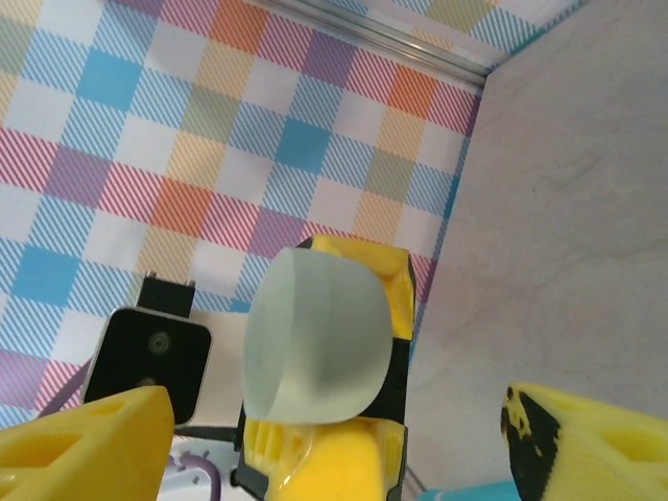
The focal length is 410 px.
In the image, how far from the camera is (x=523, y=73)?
25.76 inches

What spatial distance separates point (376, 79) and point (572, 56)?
35.0cm

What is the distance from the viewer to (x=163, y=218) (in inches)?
28.21

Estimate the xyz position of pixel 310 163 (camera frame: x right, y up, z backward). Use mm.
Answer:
(-35, 166, -767)

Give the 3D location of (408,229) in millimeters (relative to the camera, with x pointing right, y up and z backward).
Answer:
(156, 45, -805)

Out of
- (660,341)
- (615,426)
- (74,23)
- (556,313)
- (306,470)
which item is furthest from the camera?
(74,23)

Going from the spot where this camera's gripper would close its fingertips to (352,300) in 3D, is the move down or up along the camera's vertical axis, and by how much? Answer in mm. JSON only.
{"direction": "up", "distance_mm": 25}

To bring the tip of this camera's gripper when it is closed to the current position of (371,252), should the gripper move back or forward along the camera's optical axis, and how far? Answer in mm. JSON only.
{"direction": "forward", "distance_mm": 39}

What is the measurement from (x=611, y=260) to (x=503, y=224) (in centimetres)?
19.9

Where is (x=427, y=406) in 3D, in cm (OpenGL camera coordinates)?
(15.6, -24.5, -64.7)

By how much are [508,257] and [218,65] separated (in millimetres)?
590

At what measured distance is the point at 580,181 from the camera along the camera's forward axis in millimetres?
466

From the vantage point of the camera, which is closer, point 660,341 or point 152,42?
point 660,341

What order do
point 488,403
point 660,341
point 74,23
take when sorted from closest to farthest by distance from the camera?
point 660,341 → point 488,403 → point 74,23

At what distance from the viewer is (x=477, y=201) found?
68.0cm

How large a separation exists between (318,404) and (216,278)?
679 millimetres

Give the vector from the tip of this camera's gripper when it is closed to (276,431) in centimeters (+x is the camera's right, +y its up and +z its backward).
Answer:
(-1.7, -1.8, -2.8)

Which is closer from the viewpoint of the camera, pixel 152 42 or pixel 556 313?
pixel 556 313

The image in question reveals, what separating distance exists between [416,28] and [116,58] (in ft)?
1.77

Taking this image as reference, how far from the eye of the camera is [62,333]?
68.5 cm

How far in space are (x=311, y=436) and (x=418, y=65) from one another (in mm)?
839

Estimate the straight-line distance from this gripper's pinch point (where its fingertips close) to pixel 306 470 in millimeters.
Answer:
21

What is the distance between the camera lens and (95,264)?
2.282ft

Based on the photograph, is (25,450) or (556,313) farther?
(556,313)

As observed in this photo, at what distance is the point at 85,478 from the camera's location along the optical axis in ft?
0.21

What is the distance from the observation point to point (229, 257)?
0.74 metres

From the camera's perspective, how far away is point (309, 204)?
2.513ft
